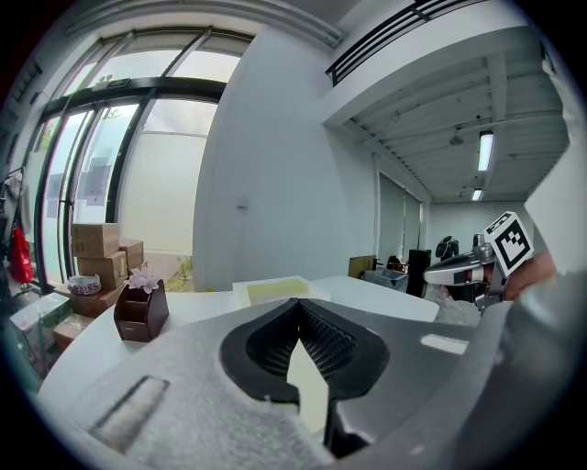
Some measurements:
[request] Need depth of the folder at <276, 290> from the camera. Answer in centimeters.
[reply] approx. 56.5 centimeters
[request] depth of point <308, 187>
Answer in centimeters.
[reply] approx. 136.6 centimeters
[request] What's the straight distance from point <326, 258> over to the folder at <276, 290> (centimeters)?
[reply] approx. 103.9 centimeters
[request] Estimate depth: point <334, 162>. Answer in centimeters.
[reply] approx. 153.4 centimeters
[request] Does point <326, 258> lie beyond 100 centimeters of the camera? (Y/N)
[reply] Y
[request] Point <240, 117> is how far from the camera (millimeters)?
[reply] approx. 1007 millimeters
